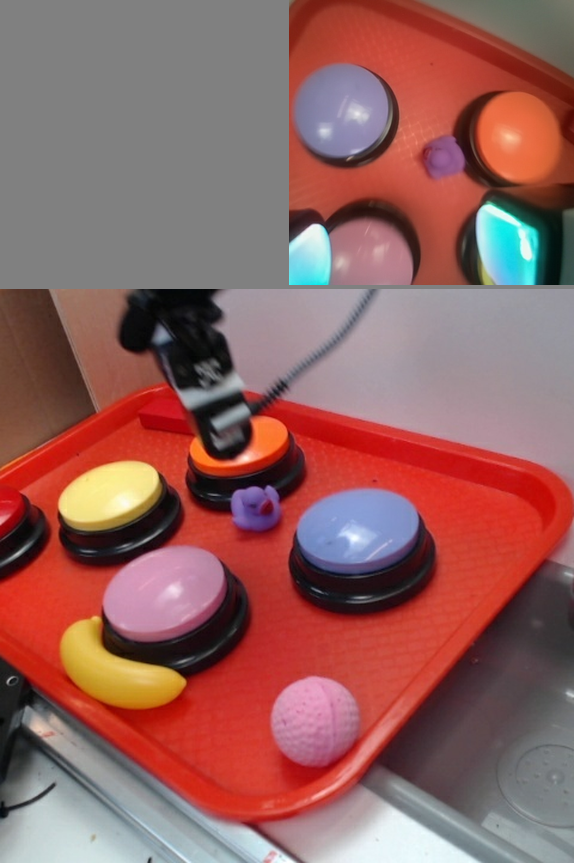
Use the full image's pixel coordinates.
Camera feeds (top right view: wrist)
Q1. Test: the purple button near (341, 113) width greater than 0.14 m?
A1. No.

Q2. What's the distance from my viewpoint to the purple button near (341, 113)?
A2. 14.2 cm.

